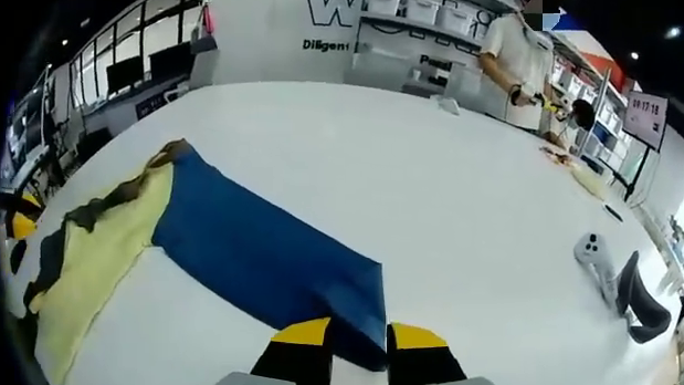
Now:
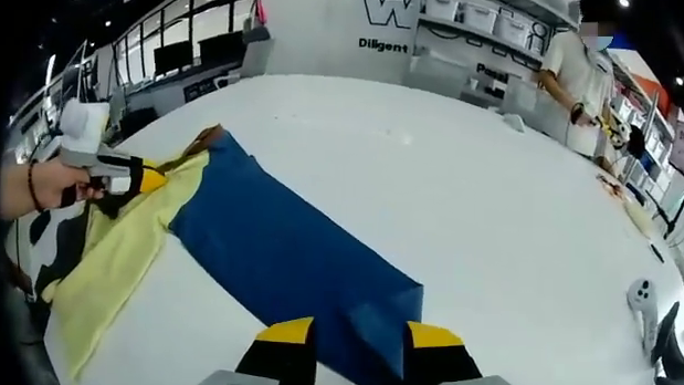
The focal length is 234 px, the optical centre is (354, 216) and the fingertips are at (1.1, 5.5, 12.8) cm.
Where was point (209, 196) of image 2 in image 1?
[179, 207]
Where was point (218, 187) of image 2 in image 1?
[186, 198]
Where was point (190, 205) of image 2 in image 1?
[163, 216]
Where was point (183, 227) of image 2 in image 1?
[159, 237]
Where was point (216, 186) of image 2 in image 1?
[184, 197]
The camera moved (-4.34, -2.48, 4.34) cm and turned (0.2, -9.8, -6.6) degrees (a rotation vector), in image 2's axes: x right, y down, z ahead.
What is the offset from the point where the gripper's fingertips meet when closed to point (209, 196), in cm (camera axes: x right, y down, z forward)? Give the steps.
Same point in image 1: (179, 207)
Lens distortion: too large to triangulate
Estimated depth ≈ 23.1 cm
Right of the camera ≈ -16.8 cm
Down from the camera ≈ -2.3 cm
From the fingertips = (right, down, depth) − fingertips = (-16.8, -2.3, 23.1) − (1.1, 5.5, 12.8) = (-17.9, -7.8, 10.3) cm
If I closed now, would that point be between the fingertips? no
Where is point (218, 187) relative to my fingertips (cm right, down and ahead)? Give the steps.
Same point in image 1: (186, 198)
Lens distortion: too large to triangulate
Estimated depth ≈ 24.4 cm
Right of the camera ≈ -16.4 cm
Down from the camera ≈ -3.4 cm
From the fingertips = (right, down, depth) − fingertips = (-16.4, -3.4, 24.4) − (1.1, 5.5, 12.8) = (-17.5, -8.9, 11.6) cm
If I closed now, would that point be between the fingertips? no
